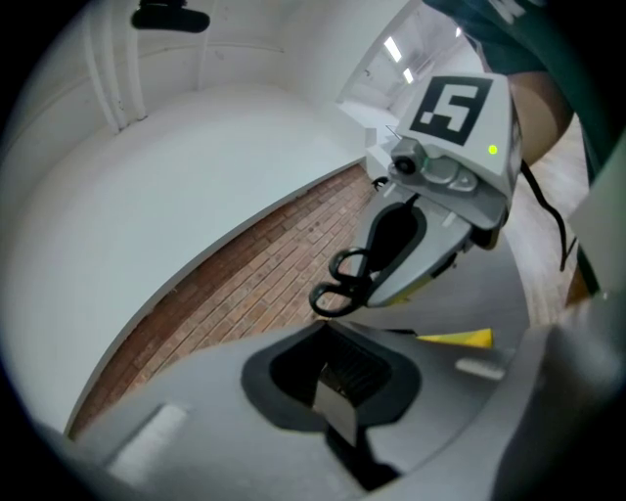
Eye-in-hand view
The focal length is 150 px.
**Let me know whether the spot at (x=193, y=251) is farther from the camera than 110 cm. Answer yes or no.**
No

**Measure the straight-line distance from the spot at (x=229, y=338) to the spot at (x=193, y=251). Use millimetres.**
Best guess: 435 mm.

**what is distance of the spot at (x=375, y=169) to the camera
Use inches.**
I'd say 60.5 in.

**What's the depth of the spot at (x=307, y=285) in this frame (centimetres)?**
I'd estimate 84.7 cm.

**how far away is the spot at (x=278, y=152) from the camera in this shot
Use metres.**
About 0.929 m.

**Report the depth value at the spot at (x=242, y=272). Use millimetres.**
Estimated at 714 mm.

